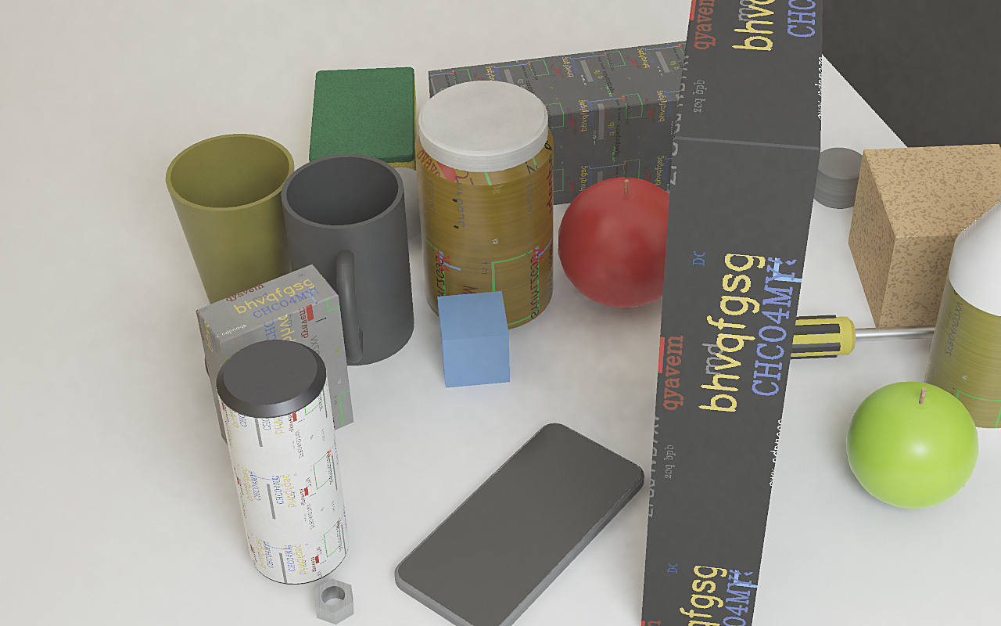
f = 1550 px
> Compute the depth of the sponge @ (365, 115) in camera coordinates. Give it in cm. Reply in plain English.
The camera is 107.4 centimetres from the sponge @ (365, 115).
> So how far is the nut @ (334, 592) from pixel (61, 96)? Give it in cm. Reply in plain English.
They're about 52.9 centimetres apart.
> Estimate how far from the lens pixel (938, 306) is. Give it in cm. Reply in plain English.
I'd say 93.8 centimetres.
